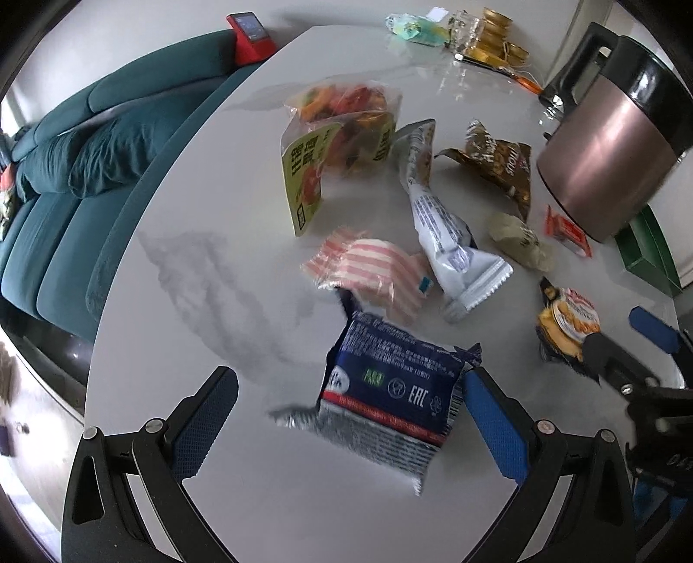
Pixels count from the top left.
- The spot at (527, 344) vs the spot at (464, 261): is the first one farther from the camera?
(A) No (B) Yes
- B
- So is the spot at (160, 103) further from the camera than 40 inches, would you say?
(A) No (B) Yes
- A
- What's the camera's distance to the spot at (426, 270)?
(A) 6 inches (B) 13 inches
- A
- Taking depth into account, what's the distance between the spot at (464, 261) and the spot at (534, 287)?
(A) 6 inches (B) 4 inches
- B
